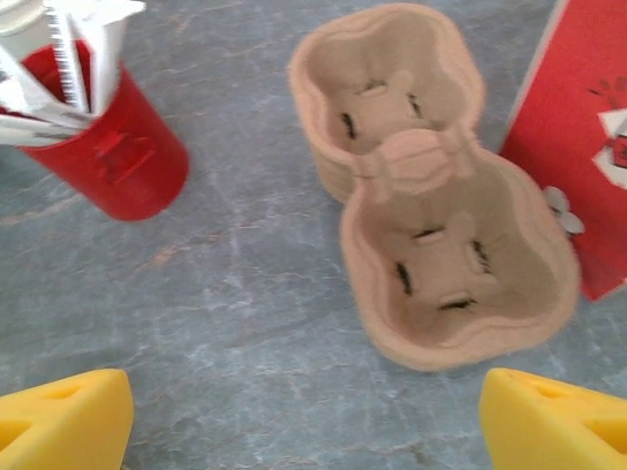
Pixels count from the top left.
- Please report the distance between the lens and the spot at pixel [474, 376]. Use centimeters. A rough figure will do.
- roughly 29 centimeters
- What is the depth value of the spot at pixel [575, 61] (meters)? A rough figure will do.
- roughly 0.20 meters
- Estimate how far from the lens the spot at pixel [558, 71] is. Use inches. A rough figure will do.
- roughly 8 inches
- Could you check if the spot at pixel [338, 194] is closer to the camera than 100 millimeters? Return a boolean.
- false
